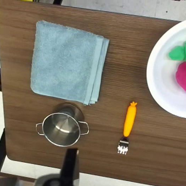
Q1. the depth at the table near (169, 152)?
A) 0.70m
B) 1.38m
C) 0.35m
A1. A

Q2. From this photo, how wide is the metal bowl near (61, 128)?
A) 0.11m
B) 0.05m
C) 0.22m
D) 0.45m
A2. A

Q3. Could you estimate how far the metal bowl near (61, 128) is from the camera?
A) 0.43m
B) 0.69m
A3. B

